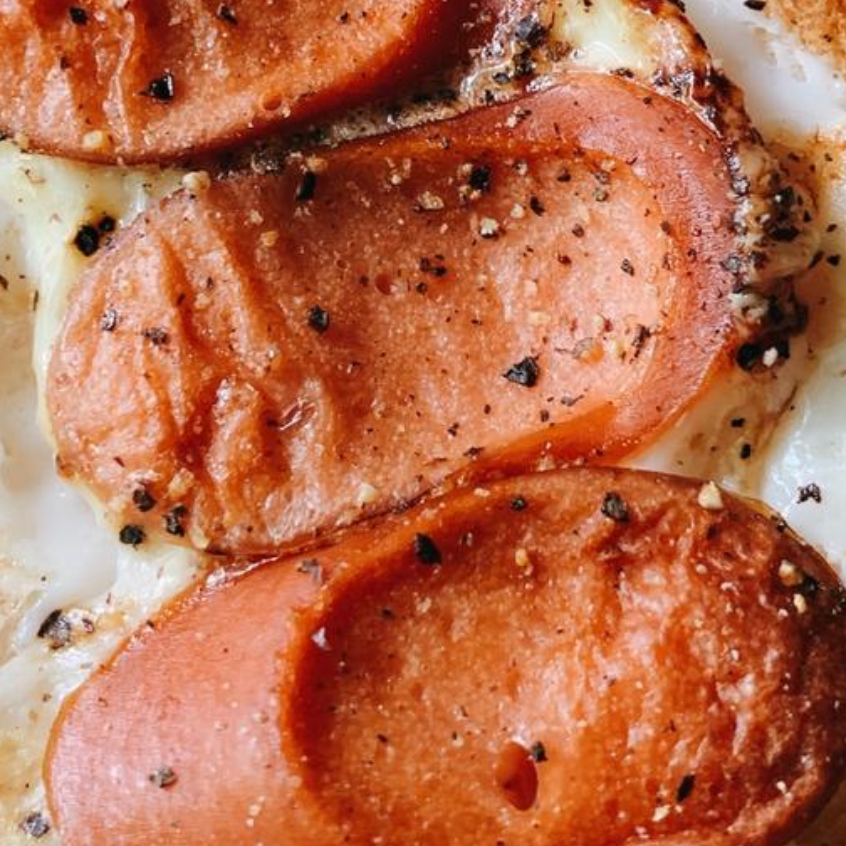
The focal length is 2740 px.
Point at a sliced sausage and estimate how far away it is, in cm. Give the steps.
Location: (402, 316)
Edge pixels: (52, 425), (732, 212)
Apparent size = √((732 - 52)² + (425 - 212)²) = 713 px
Real size ≈ 5.1 cm
Depth = focal length · real size / apparent size = 2740 · 5.1 / 713 = 19.6 cm
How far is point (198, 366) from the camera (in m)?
0.194
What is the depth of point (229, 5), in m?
0.202
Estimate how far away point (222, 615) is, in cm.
19.0
